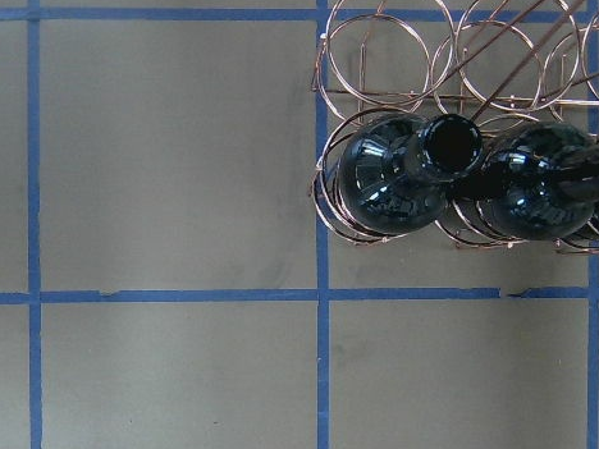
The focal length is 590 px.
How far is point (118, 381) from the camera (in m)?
0.504
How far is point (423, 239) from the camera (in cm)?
51.0
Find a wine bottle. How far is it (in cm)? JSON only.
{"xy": [415, 147], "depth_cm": 26.4}
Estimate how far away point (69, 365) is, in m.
0.502
